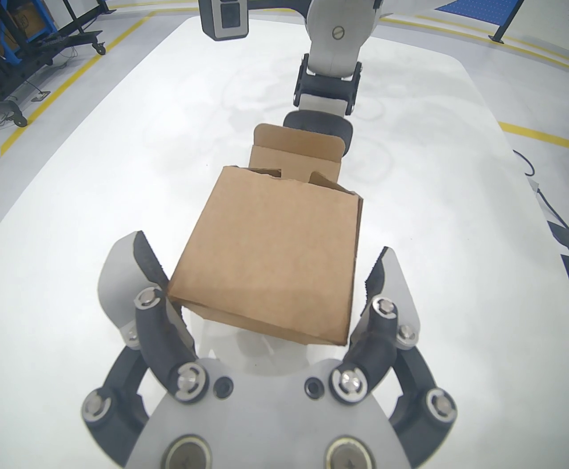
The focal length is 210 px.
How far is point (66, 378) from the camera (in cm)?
13.8
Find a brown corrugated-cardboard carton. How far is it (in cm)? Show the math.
Pixel: (267, 261)
Edges: (199, 217), (356, 247)
Size in the image = sqrt((356 - 199)^2 + (247 - 217)^2) = 160 px
True size ≈ 8.1 cm
Depth = focal length * true size / size in the image = 210 * 8.1 / 160 = 10.6 cm
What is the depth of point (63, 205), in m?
0.205
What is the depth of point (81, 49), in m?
1.773
